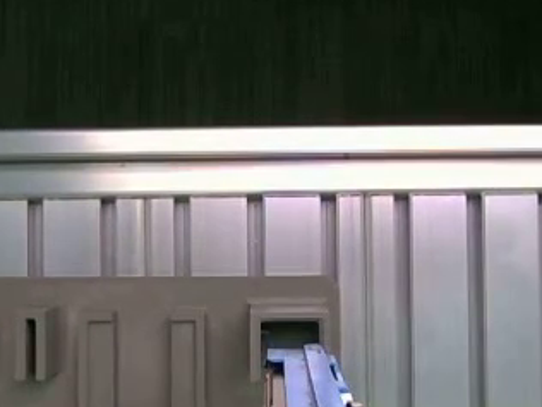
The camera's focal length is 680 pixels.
please estimate depth for point x=211, y=273
Tell me briefly.
366 mm or so.
Camera distance of point x=35, y=225? Tell me briefly.
Around 368 mm.
Is point x=124, y=74 nearer the camera than point x=301, y=229, or is it the reverse? Tell me briefly.
The closer one is point x=301, y=229.
Say how far point x=434, y=397 is from point x=211, y=273. Tell me briefly.
138 mm
Estimate the camera's range to point x=114, y=208. Tell me briefly.
Maybe 368 mm.
